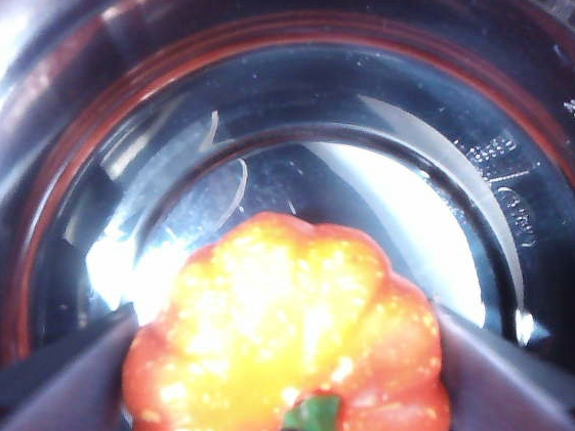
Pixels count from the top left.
Operator: What's the range from the camera to the pumpkin near <287, 358>? I need it in cm. A rough figure will do. Just the number.
Robot: 9
Operator: Has the point at <494, 418> got more than 20 centimetres of space between it and the camera? Write 1 for yes and 0 for no.
Robot: 0
Operator: How far away does the point at <375, 51> sit from the point where this was shot? I need it in cm. A rough figure will do. Just the number.
Robot: 16
Operator: Give me the depth of the point at <10, 28>. I need it in cm. A rough figure will do. Just the number.
Robot: 10
